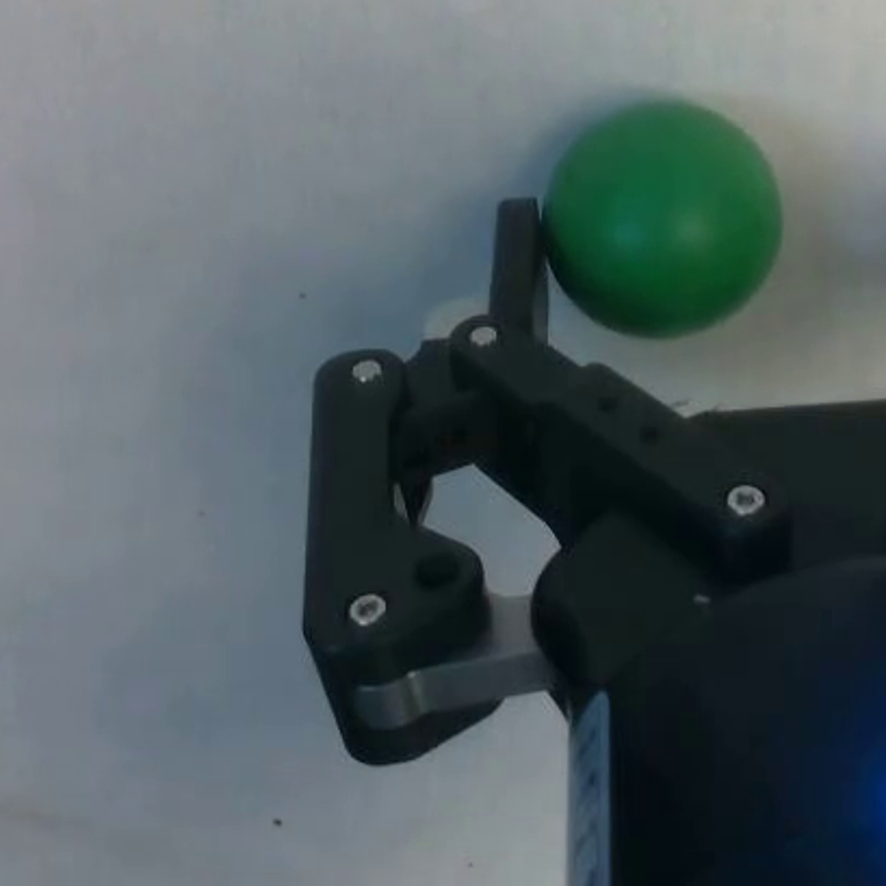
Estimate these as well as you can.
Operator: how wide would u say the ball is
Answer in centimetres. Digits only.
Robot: 4.2
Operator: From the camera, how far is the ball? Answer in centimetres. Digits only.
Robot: 22.1
